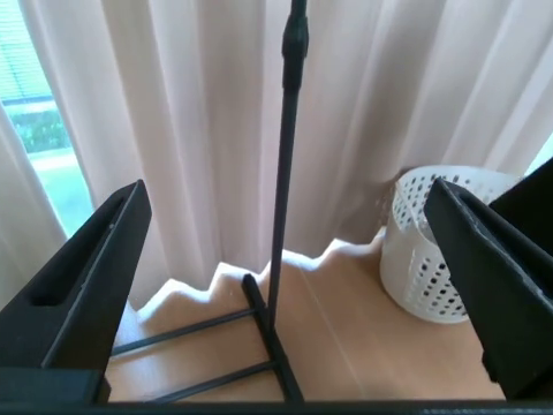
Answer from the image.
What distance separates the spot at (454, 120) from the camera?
From the lens, the spot at (454, 120) is about 103.8 centimetres away.

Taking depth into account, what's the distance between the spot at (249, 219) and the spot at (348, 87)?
distance from the spot at (249, 219) to the spot at (348, 87) is roughly 41.3 centimetres

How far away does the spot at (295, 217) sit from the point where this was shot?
Looking through the camera, the spot at (295, 217) is about 113.1 centimetres away.

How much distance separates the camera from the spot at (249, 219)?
From the lens, the spot at (249, 219) is about 100.6 centimetres away.

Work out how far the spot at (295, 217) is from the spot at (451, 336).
The direct distance between the spot at (295, 217) and the spot at (451, 336) works out to 56.2 centimetres.

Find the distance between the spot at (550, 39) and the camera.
The camera sees the spot at (550, 39) at a depth of 94.5 centimetres.

